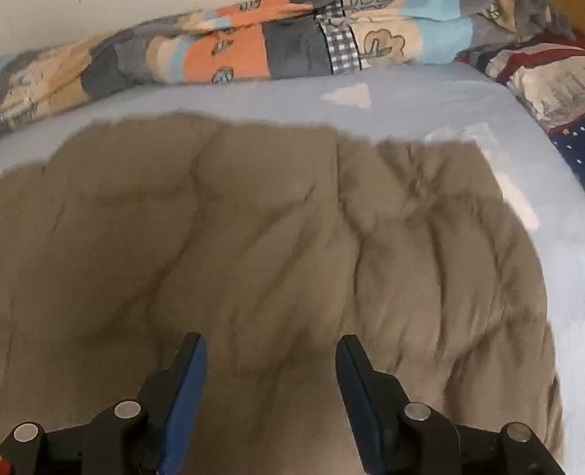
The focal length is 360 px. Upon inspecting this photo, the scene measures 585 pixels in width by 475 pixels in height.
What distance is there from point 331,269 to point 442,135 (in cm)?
36.3

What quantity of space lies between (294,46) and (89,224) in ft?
1.788

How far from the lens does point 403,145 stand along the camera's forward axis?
244mm

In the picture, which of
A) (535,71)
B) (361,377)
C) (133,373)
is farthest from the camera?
(535,71)

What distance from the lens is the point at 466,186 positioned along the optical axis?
0.728 feet

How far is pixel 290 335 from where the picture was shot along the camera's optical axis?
0.529ft

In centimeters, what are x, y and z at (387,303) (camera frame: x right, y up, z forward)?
(4.7, -3.2, 17.1)

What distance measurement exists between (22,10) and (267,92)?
3.689ft

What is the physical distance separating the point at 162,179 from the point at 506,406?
0.237m

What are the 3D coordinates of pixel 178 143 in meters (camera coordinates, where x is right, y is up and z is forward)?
(-0.078, 0.066, 0.232)

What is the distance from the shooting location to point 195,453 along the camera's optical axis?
0.134m

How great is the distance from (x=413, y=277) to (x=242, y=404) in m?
0.106

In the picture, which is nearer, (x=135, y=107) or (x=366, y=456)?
(x=366, y=456)

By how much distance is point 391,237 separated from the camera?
0.193 meters

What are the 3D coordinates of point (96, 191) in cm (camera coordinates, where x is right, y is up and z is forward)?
(-12.8, 3.1, 20.8)

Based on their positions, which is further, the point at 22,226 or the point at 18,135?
the point at 18,135

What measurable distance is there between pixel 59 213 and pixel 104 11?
3.675ft

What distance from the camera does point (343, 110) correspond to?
0.527m

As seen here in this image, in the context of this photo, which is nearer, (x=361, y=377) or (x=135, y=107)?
(x=361, y=377)

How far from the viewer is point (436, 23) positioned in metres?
0.552

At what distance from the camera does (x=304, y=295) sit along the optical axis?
0.562 ft

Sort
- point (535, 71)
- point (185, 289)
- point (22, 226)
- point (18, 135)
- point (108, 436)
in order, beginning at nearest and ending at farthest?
point (108, 436)
point (185, 289)
point (22, 226)
point (535, 71)
point (18, 135)

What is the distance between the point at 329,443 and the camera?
0.137 meters
